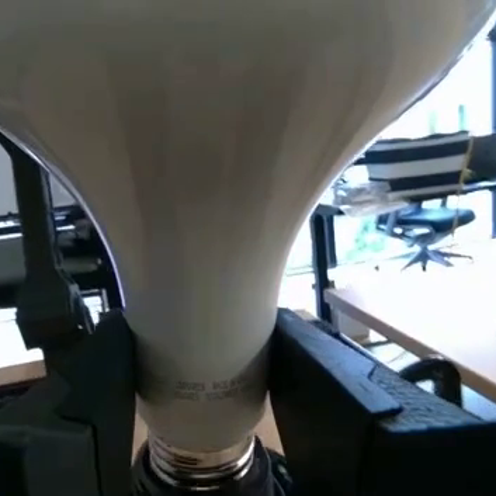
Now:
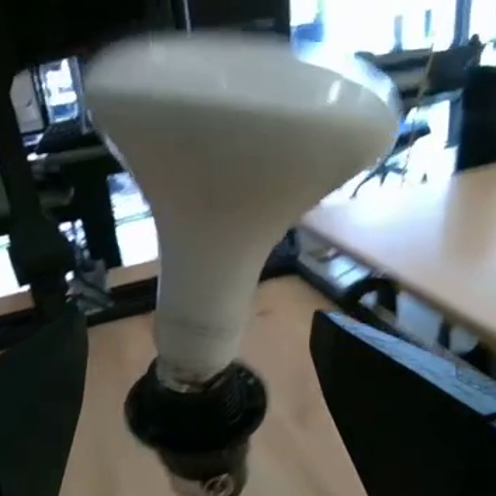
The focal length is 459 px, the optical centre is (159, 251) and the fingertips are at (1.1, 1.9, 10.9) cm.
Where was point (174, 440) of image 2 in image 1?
out of view
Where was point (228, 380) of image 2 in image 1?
[260, 474]
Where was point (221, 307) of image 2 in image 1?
[219, 349]
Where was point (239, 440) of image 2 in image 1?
out of view
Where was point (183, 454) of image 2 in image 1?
out of view
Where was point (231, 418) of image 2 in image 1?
out of view
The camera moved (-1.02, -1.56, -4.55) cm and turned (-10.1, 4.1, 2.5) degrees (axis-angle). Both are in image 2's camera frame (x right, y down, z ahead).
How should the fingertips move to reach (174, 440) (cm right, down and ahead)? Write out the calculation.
Same point in image 1: out of view, so can't triangulate
Estimated depth ≈ 17.4 cm
Right of the camera = (x - centre x) · depth / focal length = (174 - 159) · 17.4 / 459 = 0.6 cm
Down from the camera = (y - centre y) · depth / focal length = (440 - 251) · 17.4 / 459 = 7.2 cm
Offset = (right, down, depth) - fingertips = (0.6, 7.2, 17.4) - (1.1, 1.9, 10.9) = (-0.5, 5.3, 6.5) cm
Would closing now pinch that exact spot? no
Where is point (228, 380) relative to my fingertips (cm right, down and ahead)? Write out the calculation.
Same point in image 1: (260, 474)
Lens distortion: small
Corrected for the turn = (260, 474) rotated by (10.1, -4.1, -2.5) degrees = (228, 375)
Disparity in y = 375 - 380 = -5 px, too small to triangulate
Estimated depth ≈ 17.3 cm
Right of the camera = (x - centre x) · depth / focal length = (228 - 159) · 17.3 / 459 = 2.6 cm
Down from the camera = (y - centre y) · depth / focal length = (380 - 251) · 17.3 / 459 = 4.9 cm
Offset = (right, down, depth) - fingertips = (2.6, 4.9, 17.3) - (1.1, 1.9, 10.9) = (1.5, 3.0, 6.4) cm
Would closing now pinch that exact spot? no
